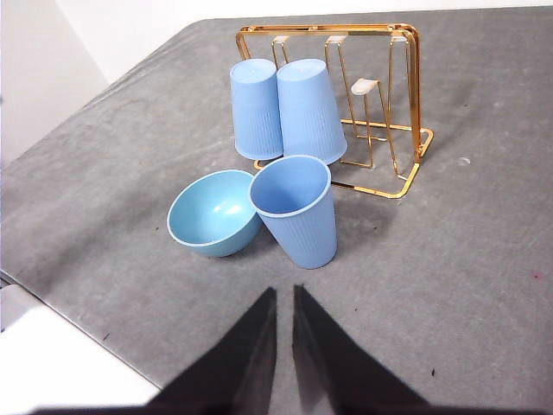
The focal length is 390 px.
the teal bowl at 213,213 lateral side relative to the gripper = left
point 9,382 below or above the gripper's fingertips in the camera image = below
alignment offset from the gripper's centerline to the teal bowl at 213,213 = 0.091 m to the left / 0.121 m down
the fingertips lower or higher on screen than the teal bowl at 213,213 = lower
